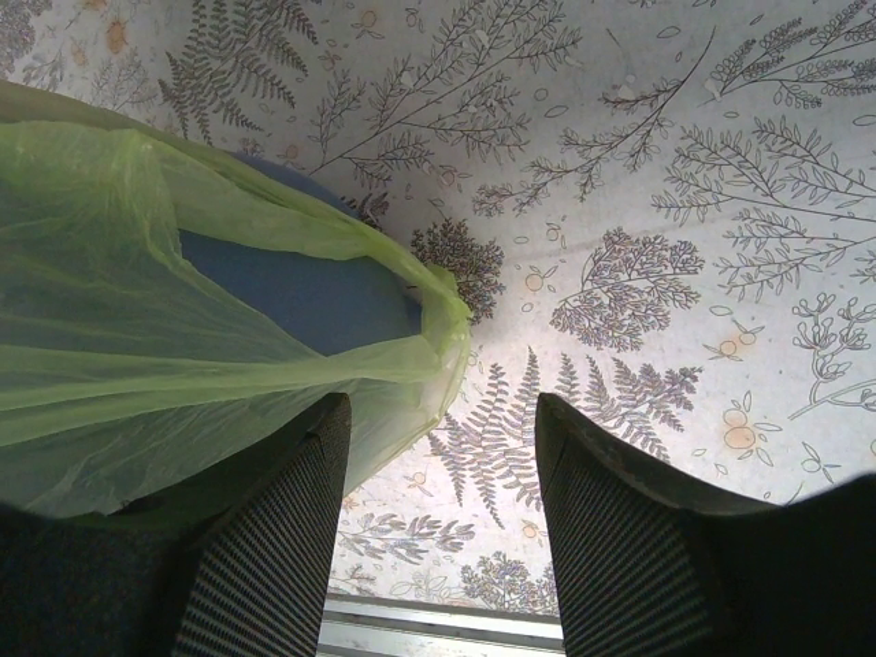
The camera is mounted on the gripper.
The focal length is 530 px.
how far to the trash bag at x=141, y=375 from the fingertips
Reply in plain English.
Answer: The gap is 7.4 cm.
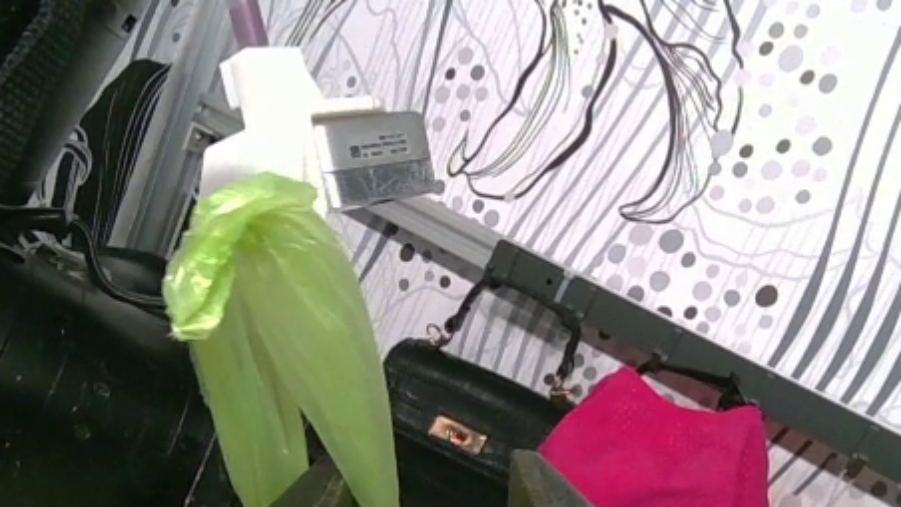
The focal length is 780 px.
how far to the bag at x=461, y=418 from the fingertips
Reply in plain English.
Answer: The gap is 44.8 cm.
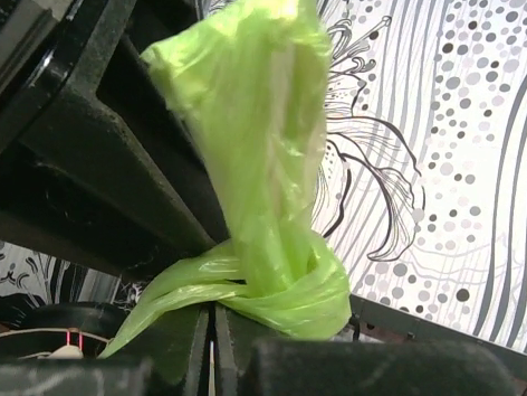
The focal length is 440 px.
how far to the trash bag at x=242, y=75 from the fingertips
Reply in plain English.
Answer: The gap is 7.6 cm.
